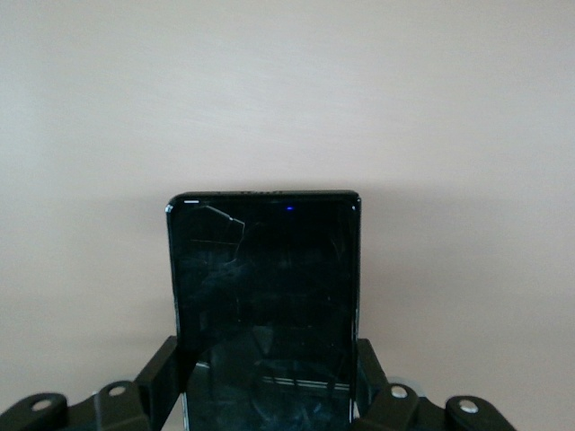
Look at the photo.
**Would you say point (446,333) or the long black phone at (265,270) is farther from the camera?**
point (446,333)

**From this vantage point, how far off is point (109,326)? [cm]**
23.6cm

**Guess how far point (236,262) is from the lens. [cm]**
12.6cm

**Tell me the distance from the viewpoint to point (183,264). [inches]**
5.1in

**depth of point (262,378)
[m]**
0.131m

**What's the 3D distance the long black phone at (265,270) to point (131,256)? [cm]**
14.1cm

